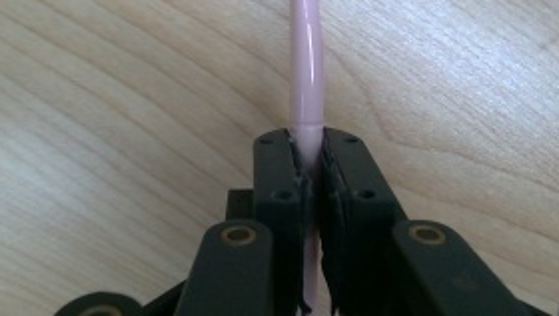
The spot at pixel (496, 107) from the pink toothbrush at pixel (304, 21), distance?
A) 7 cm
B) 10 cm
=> A) 7 cm
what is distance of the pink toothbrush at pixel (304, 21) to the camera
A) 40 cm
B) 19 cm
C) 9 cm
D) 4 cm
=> C) 9 cm
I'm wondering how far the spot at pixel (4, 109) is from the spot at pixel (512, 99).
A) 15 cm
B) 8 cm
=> A) 15 cm
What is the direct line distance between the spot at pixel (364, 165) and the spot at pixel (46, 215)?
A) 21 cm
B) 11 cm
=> B) 11 cm
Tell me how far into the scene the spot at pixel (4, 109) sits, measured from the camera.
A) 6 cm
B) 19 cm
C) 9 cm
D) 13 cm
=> D) 13 cm
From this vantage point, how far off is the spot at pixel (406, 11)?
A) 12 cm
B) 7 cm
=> A) 12 cm
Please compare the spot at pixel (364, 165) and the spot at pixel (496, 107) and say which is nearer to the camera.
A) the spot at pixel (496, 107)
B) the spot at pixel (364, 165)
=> B) the spot at pixel (364, 165)
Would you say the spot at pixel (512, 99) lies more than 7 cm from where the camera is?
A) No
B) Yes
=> B) Yes
